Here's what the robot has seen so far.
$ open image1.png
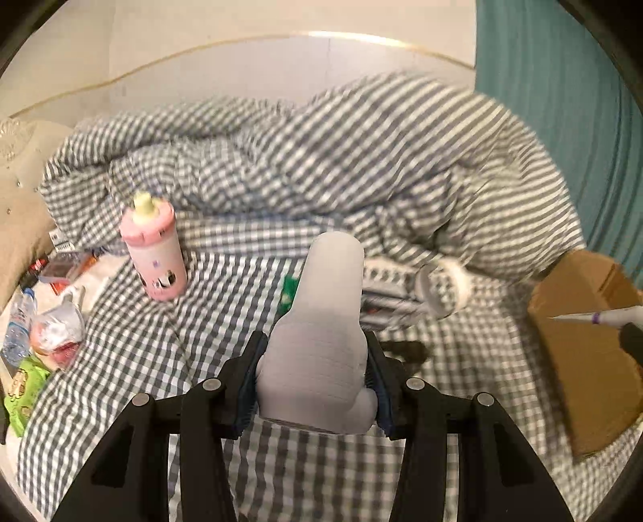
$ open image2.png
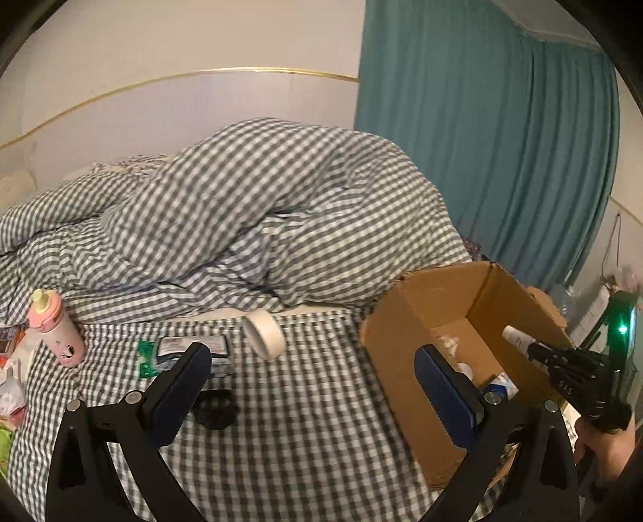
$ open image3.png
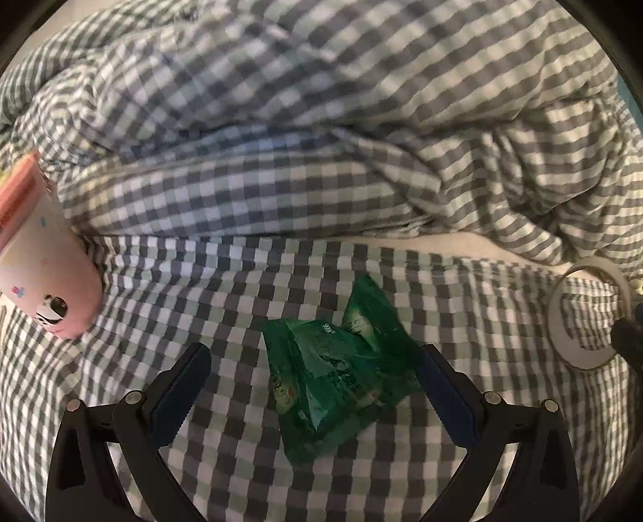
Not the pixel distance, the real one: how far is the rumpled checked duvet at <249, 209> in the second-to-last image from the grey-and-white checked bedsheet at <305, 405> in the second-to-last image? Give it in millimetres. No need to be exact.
302 millimeters
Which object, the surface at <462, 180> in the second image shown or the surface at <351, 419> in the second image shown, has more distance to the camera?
the surface at <462, 180> in the second image shown
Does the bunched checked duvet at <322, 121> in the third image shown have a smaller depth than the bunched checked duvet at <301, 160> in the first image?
yes
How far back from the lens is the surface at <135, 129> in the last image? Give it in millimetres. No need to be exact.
108 millimeters
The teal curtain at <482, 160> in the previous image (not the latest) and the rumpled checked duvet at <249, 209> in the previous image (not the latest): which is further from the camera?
the teal curtain
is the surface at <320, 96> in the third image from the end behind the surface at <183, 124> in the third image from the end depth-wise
no
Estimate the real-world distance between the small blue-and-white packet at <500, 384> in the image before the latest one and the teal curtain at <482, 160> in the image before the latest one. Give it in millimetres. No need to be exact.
1802 millimeters
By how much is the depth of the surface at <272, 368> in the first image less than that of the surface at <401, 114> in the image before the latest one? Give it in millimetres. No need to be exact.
1038 millimeters
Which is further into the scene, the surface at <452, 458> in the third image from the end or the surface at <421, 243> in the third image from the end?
the surface at <421, 243> in the third image from the end
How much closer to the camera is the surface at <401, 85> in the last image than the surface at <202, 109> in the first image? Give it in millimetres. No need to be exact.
259 millimeters
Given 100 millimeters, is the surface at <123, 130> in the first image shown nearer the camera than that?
no
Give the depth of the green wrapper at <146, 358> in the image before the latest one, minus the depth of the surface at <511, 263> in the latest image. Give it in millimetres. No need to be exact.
159 millimeters
